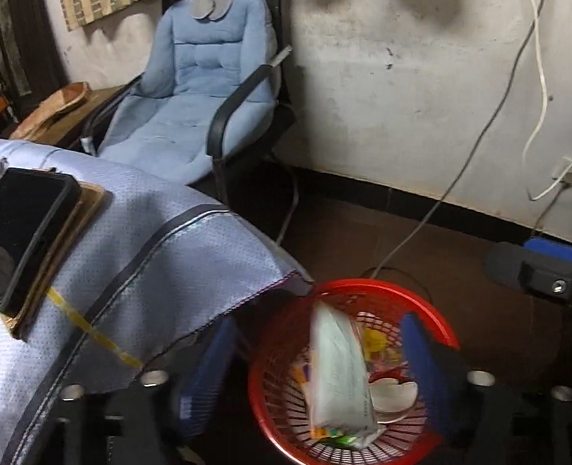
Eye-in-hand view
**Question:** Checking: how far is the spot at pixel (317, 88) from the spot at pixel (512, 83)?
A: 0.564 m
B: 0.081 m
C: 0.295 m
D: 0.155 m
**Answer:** A

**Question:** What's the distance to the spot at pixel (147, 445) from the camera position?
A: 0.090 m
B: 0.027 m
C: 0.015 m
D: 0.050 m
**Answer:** D

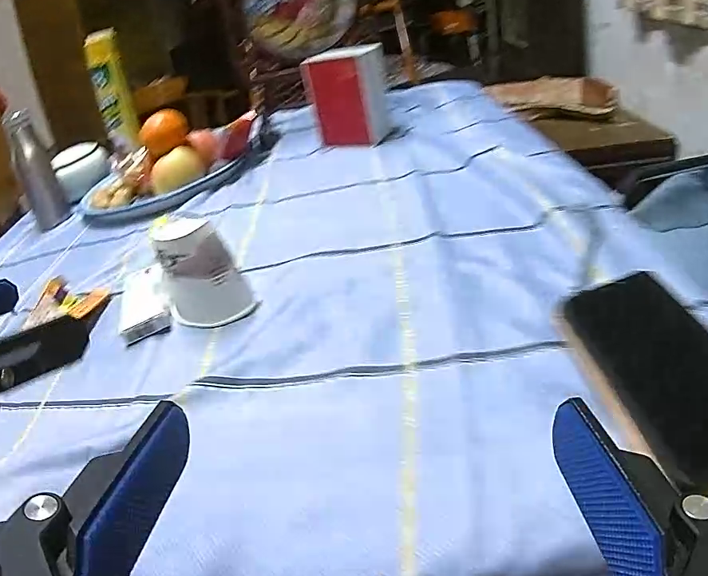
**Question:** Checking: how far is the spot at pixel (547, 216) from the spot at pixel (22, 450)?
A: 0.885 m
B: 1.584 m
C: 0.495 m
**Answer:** C

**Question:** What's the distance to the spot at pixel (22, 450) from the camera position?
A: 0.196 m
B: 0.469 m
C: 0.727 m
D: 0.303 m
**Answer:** D

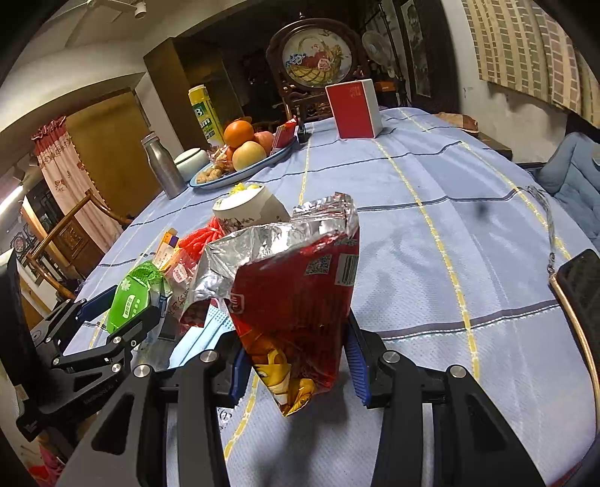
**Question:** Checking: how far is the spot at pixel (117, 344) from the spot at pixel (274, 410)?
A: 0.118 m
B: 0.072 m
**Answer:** A

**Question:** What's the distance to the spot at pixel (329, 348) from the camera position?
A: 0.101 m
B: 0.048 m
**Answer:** A

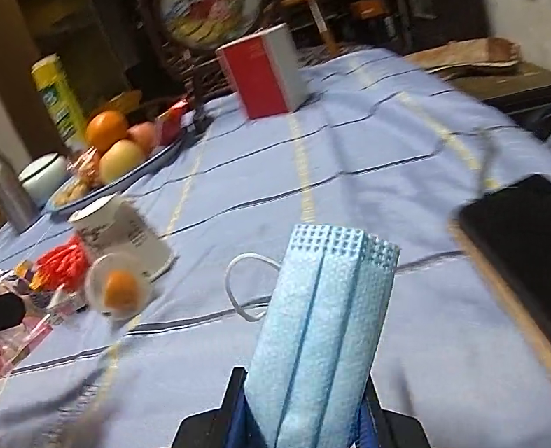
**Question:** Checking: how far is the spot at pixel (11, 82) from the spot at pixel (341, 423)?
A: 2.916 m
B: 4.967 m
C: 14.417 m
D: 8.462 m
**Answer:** A

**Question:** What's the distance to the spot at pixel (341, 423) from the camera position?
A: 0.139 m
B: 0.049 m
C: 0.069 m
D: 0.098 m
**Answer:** D

